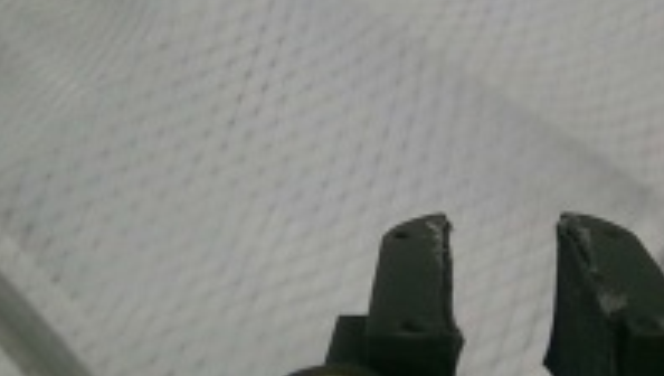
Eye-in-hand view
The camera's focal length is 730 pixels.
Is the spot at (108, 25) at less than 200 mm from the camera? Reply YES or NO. NO
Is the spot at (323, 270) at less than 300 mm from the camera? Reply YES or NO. YES
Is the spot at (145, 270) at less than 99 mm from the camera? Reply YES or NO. NO
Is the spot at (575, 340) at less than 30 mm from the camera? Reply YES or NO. NO
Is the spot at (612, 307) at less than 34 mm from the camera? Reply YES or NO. NO
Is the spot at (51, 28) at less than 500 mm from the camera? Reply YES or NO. YES
